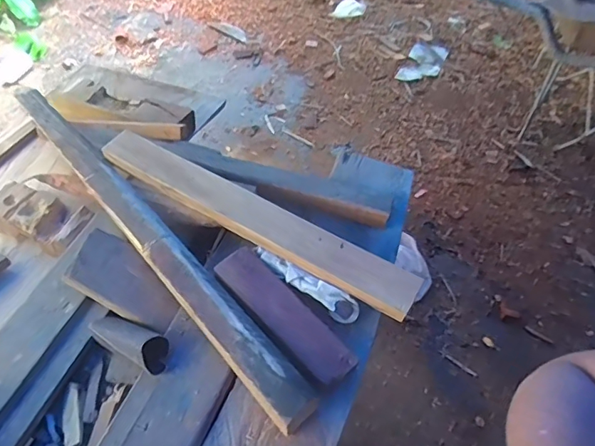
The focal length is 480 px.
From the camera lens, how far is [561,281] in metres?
1.423

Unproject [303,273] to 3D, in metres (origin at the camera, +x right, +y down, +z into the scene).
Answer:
(0.007, 0.058, 0.544)

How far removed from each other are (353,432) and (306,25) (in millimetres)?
1894

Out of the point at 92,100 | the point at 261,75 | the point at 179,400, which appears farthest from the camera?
the point at 261,75

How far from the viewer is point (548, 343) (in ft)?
4.204

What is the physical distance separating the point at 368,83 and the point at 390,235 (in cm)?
155.8

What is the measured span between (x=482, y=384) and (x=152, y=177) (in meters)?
0.978

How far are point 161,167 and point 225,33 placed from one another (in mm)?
1908

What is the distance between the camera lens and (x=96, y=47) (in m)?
2.221

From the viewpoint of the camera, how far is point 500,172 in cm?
171.4

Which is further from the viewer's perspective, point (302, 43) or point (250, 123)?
point (302, 43)

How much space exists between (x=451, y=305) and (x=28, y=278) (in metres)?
1.083

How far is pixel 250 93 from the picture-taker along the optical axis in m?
2.008

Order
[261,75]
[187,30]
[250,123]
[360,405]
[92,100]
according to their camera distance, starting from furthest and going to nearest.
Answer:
[187,30] > [261,75] > [250,123] > [360,405] > [92,100]

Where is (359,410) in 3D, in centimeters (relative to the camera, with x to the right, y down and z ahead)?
(14.6, 44.5, 114.9)

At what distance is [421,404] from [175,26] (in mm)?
2080

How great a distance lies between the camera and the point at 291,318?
1.700ft

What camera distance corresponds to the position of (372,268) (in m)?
0.531

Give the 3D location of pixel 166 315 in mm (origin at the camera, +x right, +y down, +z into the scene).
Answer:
(-152, 107, 545)

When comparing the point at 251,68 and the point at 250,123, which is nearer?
the point at 250,123

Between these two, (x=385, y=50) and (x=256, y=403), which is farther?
(x=385, y=50)

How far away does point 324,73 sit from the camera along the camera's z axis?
2.082 meters

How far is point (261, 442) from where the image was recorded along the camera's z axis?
467 millimetres
